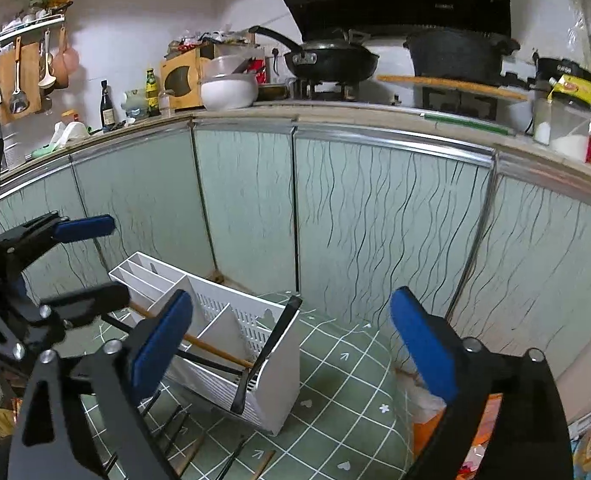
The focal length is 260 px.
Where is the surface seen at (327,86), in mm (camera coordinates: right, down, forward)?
(123, -574, 867)

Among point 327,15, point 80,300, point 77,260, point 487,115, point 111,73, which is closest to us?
point 80,300

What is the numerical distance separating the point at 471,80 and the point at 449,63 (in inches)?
2.80

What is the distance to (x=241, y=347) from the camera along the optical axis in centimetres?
29.8

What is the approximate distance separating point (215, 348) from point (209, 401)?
4.52 inches

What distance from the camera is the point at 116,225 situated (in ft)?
2.335

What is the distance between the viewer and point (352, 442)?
26.0cm

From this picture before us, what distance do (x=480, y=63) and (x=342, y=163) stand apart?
464 millimetres

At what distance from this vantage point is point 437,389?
0.066m

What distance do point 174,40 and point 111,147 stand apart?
30.94 inches

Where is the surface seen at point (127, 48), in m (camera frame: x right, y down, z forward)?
(-0.853, -0.953, 0.853)

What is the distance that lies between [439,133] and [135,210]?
879mm

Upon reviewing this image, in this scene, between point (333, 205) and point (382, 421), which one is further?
point (333, 205)

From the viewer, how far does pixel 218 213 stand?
3.068 ft

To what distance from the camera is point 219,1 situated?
1094 mm

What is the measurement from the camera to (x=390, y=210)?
521 millimetres

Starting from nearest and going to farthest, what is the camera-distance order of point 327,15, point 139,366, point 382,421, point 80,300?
point 139,366, point 80,300, point 382,421, point 327,15

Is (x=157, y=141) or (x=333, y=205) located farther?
(x=157, y=141)

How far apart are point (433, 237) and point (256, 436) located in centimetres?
47.1

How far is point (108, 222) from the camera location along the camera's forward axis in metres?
0.180

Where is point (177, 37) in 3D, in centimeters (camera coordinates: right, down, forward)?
(-66.1, -112.6, 103.6)

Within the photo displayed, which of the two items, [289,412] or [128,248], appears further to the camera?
[128,248]

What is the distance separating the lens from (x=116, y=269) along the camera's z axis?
28.2cm
